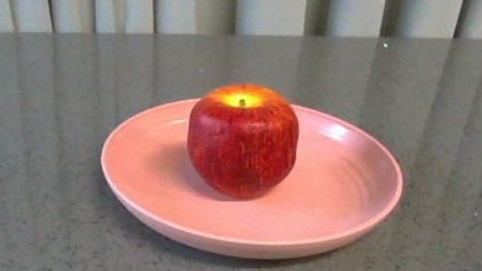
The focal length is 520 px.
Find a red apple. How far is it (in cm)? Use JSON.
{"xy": [242, 141], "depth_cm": 30.3}
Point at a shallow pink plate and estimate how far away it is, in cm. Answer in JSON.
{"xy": [343, 194], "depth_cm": 34.5}
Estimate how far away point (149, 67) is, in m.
0.606
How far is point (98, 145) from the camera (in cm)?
42.0
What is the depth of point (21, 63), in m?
0.612
